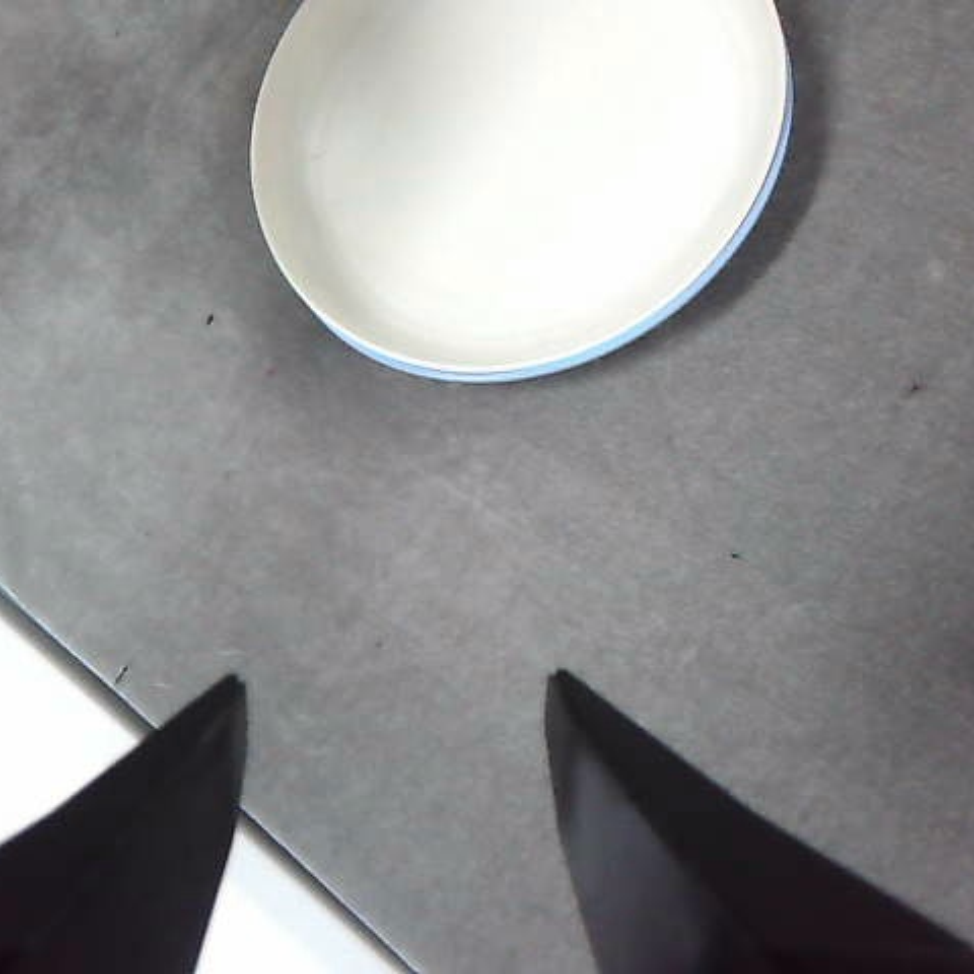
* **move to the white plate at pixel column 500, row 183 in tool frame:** right: 4.3 centimetres; up: 5.2 centimetres; forward: 28.2 centimetres
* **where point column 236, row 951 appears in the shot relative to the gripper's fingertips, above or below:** below
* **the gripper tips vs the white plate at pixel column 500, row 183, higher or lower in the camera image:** lower
